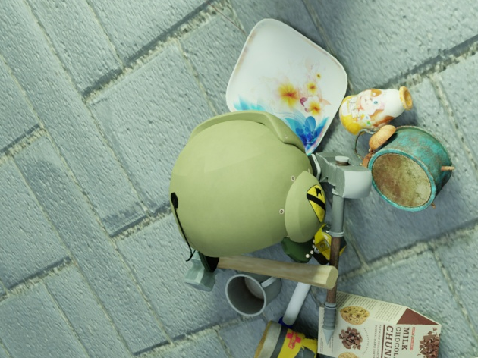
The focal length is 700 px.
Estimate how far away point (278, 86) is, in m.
1.124
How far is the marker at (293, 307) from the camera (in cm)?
129.1
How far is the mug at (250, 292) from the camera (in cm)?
127.2
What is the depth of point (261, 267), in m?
1.155
